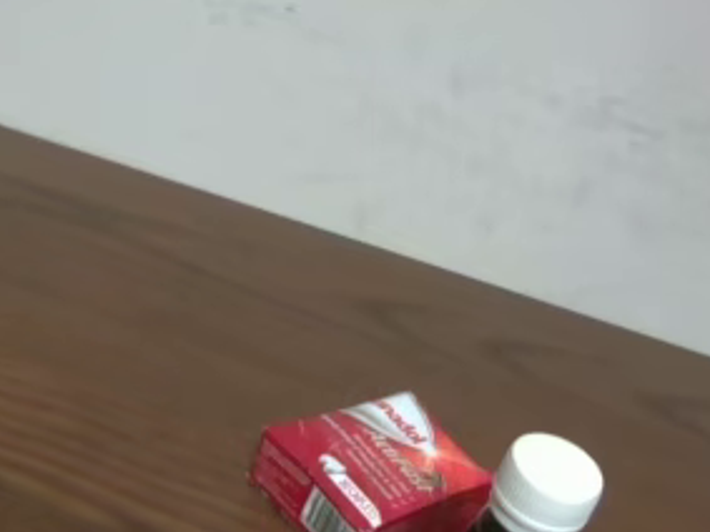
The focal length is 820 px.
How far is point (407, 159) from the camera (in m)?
0.605
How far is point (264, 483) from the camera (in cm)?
36.0
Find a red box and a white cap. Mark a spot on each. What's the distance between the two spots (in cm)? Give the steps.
Red box: at (372, 480), depth ≈ 33.4 cm
White cap: at (550, 480), depth ≈ 24.3 cm
Difference in the image plane ≈ 5.2 cm
Depth difference = 33.4 − 24.3 = 9.1 cm
Total distance = √(difference in the image plane² + depth difference²) = √(5.2² + 9.1²) = 10.5 cm
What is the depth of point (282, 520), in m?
0.355
